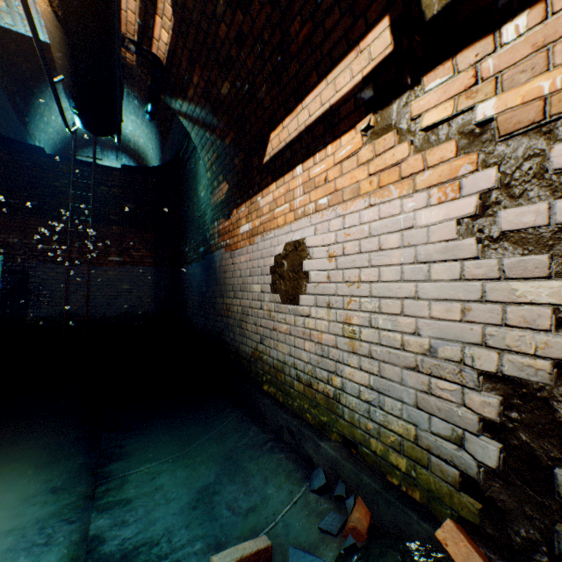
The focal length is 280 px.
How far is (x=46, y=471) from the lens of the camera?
2641mm

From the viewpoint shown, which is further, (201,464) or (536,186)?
(201,464)

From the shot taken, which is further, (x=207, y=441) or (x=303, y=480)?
(x=207, y=441)

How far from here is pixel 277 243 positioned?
2.75 m

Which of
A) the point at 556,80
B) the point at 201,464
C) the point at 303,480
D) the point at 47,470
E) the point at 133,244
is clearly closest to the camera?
the point at 556,80

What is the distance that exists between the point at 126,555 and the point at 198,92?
4302 millimetres

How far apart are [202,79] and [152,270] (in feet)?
19.4

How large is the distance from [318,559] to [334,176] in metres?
2.26

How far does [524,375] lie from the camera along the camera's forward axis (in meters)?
1.03

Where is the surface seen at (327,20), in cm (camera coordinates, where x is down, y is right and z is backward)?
(-171, 30, -184)

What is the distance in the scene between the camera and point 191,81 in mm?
3361

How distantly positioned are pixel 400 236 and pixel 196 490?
236cm

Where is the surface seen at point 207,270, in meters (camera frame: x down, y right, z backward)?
(-0.20, -1.32, -5.07)

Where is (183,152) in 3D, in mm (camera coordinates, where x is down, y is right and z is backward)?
(-3516, -2676, -7680)

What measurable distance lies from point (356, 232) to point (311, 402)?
136 cm

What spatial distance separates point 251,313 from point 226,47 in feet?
8.83

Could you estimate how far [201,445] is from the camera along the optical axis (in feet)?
8.80

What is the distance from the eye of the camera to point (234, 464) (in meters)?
2.30

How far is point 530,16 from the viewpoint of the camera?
1.04m

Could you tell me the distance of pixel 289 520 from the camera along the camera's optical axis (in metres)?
1.71

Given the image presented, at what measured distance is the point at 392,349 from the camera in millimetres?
1577

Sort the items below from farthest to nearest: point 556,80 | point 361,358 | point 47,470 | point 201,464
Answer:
point 47,470 > point 201,464 > point 361,358 > point 556,80

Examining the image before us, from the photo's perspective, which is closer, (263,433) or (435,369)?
(435,369)
